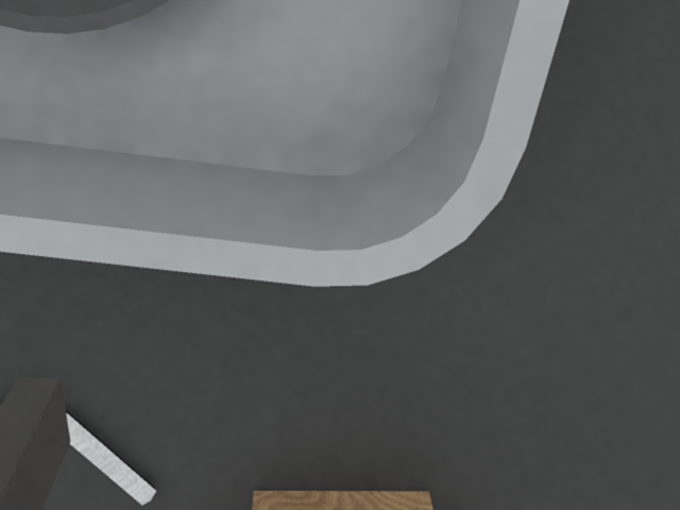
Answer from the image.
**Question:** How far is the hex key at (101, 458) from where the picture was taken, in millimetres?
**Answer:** 199 mm or so.

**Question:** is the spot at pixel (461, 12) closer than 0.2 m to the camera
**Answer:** yes

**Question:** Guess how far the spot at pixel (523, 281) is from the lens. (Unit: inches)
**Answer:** The spot at pixel (523, 281) sits about 7.3 in away.

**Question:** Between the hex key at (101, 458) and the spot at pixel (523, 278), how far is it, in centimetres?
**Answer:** It's about 12.8 cm.

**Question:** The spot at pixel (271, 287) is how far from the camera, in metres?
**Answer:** Somewhere near 0.181 m.

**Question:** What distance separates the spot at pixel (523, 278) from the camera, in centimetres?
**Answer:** The spot at pixel (523, 278) sits about 18.4 cm away.

